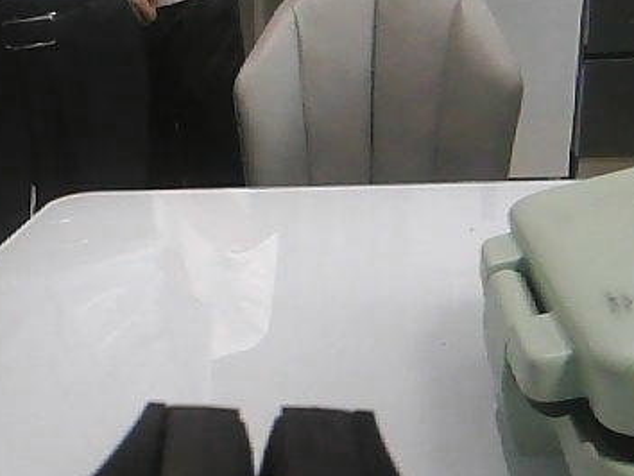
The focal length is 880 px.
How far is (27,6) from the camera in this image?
131.0cm

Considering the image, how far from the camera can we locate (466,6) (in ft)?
5.007

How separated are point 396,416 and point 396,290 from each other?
18.6cm

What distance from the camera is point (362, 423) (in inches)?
4.36

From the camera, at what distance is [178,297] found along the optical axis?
26.81 inches

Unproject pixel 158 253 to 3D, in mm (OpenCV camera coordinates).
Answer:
(-142, 14, 780)

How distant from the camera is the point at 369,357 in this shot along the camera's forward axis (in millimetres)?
573

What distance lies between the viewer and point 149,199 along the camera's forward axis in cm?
93.8

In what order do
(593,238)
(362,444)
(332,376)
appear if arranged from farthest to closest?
1. (332,376)
2. (593,238)
3. (362,444)

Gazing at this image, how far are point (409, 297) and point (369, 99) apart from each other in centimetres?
100.1

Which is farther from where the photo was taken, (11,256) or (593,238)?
(11,256)

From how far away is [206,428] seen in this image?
0.108m

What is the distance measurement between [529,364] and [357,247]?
0.399 m

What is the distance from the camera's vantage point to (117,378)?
557 mm

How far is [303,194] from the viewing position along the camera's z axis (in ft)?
3.067

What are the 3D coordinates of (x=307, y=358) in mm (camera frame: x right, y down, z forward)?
(-6, 80, 576)

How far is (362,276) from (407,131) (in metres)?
0.933

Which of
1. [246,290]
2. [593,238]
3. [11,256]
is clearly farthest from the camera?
[11,256]

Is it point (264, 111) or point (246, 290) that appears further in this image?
point (264, 111)

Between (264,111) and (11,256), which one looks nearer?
(11,256)

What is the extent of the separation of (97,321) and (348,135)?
1041 millimetres

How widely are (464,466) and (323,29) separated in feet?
3.997

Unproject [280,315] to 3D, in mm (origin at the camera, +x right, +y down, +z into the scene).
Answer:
(-27, 57, 642)
